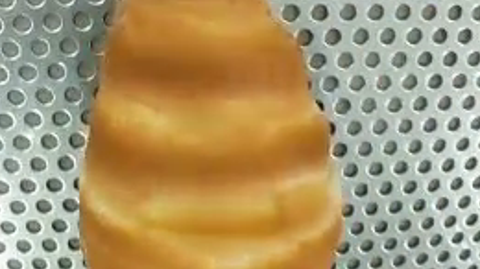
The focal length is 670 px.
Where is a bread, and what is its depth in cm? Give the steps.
Position in the image: (207, 188)
Edge pixels: (81, 181), (332, 172)
Size in the image = sqrt((332 - 81)^2 + (181 - 172)^2) = 251 px
Physical size ≈ 6.1 cm
Depth = focal length * physical size / size in the image = 670 * 6.1 / 251 = 16.3 cm
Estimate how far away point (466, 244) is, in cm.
21.6
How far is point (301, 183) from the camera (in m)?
0.157
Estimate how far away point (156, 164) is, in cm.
15.1
